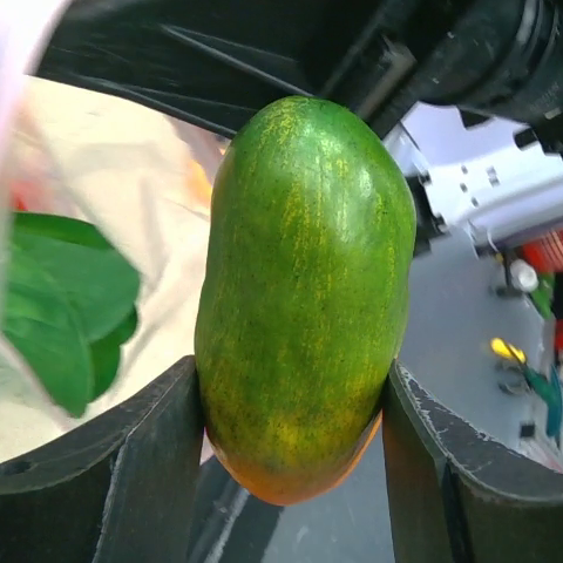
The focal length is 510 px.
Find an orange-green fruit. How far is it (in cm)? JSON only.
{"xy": [302, 317], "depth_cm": 10.6}
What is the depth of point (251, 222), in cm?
10.4
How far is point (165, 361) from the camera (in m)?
0.446
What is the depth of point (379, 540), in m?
0.558
